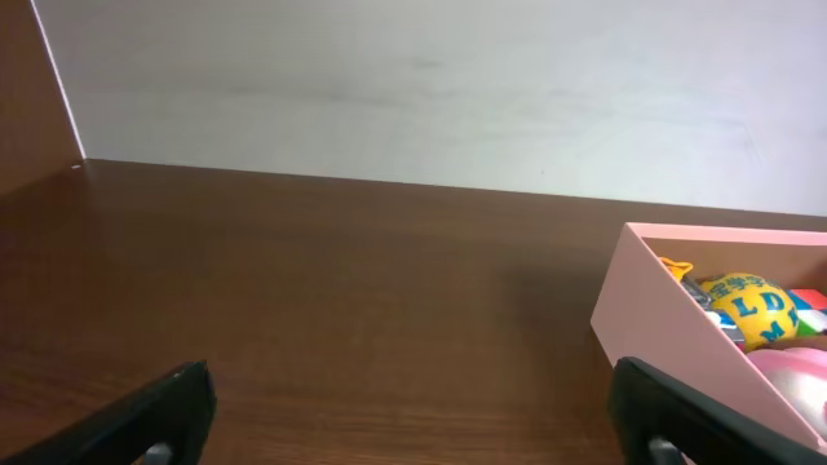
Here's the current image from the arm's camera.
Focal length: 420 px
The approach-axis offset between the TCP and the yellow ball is 185 millimeters.
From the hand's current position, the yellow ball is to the right.
